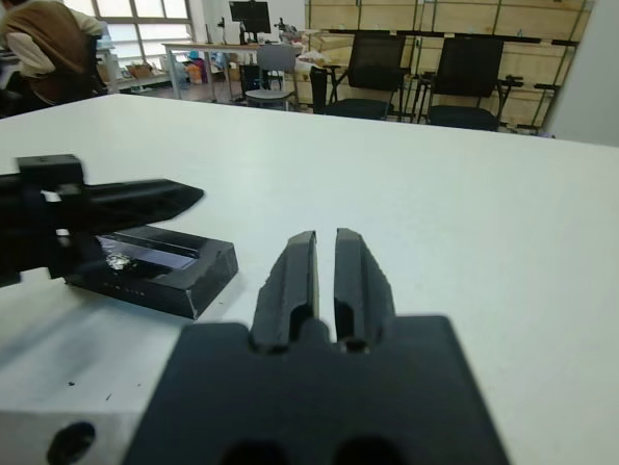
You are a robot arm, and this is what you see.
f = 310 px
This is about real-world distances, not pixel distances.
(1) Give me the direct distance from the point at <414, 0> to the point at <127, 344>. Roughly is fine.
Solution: 3.19 meters
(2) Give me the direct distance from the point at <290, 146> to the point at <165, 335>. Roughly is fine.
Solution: 0.41 meters
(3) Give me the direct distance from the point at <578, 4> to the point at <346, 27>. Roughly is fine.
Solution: 1.76 meters
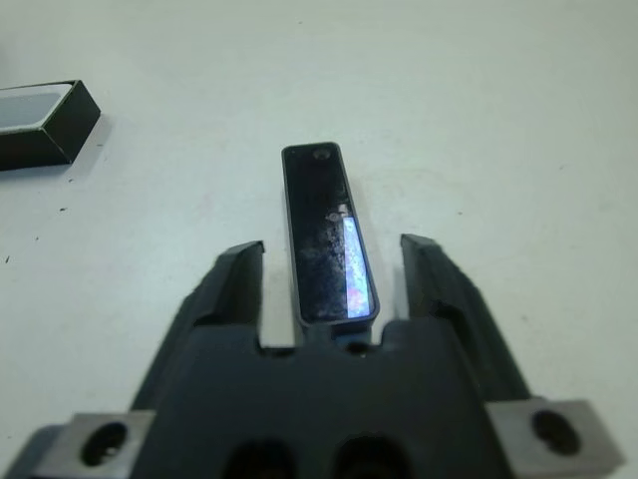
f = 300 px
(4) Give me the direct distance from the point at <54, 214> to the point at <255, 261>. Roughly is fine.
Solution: 0.12 meters
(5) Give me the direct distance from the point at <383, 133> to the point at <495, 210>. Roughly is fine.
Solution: 0.08 meters
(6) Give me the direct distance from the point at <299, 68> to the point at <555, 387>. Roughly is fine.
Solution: 0.23 meters
